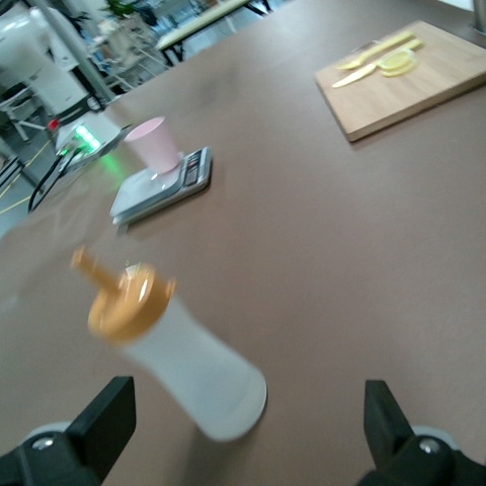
**Is the pink cup less than 10 cm in width?
A. Yes
B. No**
A

**which direction in depth does the orange cap at pixel (131, 303) travel to get to the pink cup: farther from the camera or closer to it?
A. closer
B. farther**
B

**In which horizontal direction must the orange cap at pixel (131, 303) be translated to be centred in the frame?
A. right
B. left**
A

